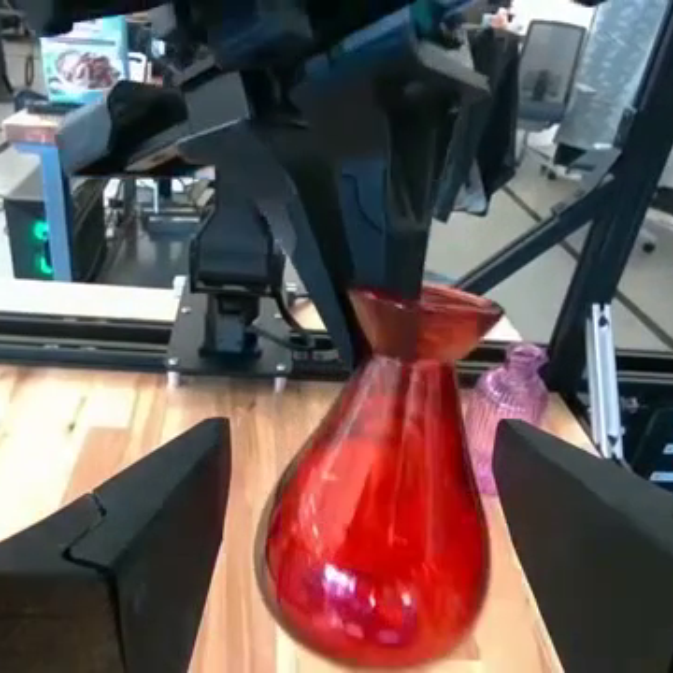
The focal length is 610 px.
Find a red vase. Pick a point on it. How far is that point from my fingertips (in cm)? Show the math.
Where the fingertips would meet: pixel (372, 447), depth: about 11.0 cm
Red vase: pixel (372, 548), depth: about 14.7 cm
Ahead = object depth - fingertip depth = 14.7 - 11.0 = 3.7 cm
Right of the fingertips: about 0.4 cm
Down from the fingertips: about 3.1 cm
Straight-line distance = sqrt(ahead^2 + right^2 + down^2) = sqrt(3.7^2 + 0.4^2 + 3.1^2) = 4.8 cm
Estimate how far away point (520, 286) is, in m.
2.982
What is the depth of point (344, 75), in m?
0.137
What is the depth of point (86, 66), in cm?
161.0
